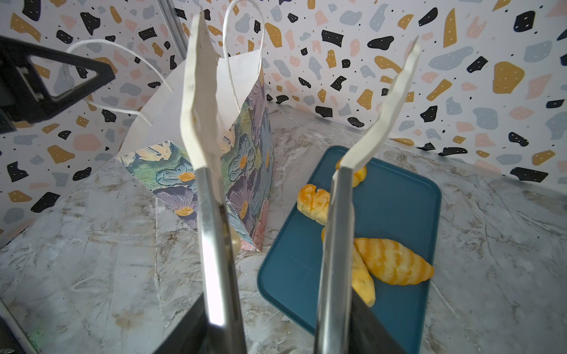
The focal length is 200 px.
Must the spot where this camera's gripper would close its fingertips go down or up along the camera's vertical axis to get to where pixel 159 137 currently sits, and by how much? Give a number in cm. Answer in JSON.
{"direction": "up", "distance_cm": 9.7}

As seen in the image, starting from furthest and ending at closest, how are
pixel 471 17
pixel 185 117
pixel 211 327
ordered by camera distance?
pixel 471 17 → pixel 185 117 → pixel 211 327

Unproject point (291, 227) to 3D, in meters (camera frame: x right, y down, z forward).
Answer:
(0.026, 0.104, 0.421)

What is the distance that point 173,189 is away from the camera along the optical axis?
25.5 centimetres

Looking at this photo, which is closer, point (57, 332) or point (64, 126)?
point (57, 332)

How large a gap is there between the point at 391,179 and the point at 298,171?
0.220 m

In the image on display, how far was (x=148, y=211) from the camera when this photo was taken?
0.473 m

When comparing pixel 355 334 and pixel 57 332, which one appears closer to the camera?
pixel 355 334

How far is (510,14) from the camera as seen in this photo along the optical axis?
320 millimetres

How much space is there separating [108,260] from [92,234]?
84 mm

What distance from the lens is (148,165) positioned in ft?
0.713

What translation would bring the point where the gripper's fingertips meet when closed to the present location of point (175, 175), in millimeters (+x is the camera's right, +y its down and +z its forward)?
(-124, -50, 146)

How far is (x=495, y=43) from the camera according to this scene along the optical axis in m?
0.349

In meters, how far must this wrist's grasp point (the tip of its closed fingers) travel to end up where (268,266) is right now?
0.311

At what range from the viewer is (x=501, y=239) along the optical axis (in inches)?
15.26

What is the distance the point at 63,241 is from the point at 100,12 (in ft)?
1.762

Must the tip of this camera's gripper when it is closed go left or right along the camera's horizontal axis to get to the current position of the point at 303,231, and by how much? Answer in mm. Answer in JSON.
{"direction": "right", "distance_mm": 52}

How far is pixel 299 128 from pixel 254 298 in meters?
0.426

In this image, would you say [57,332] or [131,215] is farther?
[131,215]

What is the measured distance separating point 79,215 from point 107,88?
34.3 centimetres

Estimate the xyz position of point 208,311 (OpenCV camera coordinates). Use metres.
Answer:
(-0.023, 0.043, 0.066)

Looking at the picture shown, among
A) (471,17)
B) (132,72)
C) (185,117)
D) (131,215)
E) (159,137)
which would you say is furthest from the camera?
(132,72)

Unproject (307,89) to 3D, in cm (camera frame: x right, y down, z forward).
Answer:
(8.6, -24.3, 60.3)

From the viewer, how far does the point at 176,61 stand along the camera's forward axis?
0.722m

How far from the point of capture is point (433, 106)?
0.465 meters

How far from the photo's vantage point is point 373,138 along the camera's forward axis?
8.9 centimetres

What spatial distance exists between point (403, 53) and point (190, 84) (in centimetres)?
49.5
